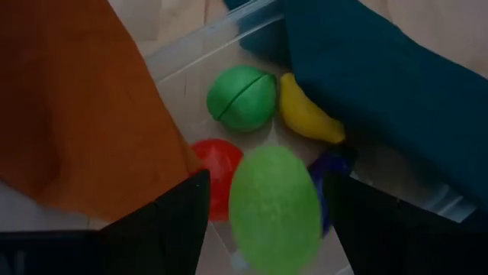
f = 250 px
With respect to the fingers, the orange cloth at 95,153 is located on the left.
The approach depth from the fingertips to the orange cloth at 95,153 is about 16mm.
